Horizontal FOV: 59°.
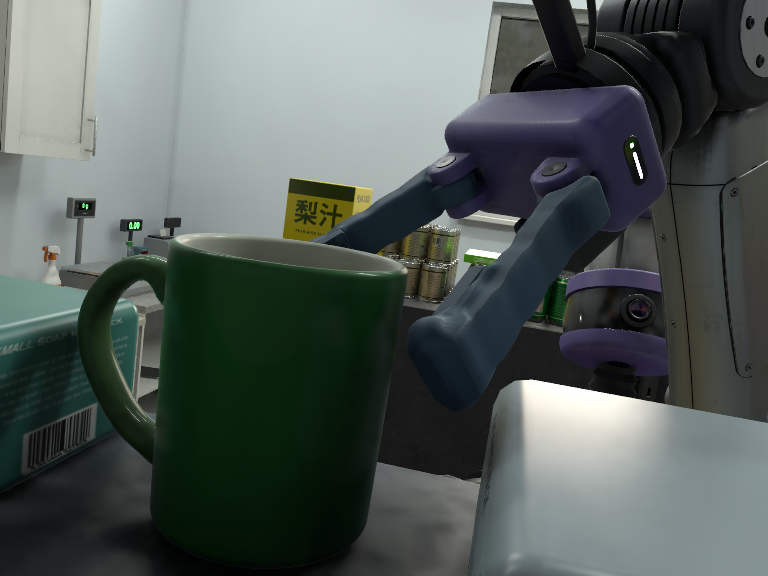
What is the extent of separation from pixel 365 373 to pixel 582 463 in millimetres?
70

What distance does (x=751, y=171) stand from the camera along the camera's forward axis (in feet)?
1.040

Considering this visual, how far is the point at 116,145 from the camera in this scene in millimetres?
3663

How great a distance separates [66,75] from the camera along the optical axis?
271.9 cm

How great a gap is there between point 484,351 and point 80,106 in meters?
3.035

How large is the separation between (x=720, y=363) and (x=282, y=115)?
3.939 m

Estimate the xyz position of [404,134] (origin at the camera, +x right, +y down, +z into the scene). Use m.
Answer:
(0.118, -0.886, 3.929)

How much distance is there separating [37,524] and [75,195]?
11.574ft

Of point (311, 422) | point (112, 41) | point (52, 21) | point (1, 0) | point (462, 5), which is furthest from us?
point (462, 5)

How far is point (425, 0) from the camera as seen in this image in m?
3.818

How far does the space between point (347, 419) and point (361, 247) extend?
106mm

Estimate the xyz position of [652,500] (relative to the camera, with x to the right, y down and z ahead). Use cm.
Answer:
(6.1, 4.8, 15.5)

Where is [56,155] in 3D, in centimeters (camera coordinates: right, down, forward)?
(-131.2, -53.1, 272.7)

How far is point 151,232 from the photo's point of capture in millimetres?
4155

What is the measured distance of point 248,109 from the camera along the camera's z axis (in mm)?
4100

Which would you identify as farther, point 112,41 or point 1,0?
point 112,41

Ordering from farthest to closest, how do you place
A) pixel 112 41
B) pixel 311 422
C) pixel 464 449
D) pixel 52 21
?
pixel 112 41 → pixel 52 21 → pixel 464 449 → pixel 311 422

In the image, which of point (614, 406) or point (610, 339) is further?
point (610, 339)

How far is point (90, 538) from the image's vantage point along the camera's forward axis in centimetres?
21.5

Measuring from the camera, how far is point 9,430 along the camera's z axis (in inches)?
8.87

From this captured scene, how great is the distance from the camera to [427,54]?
12.632 ft

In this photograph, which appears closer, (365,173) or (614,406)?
(614,406)

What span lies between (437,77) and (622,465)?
389.0cm
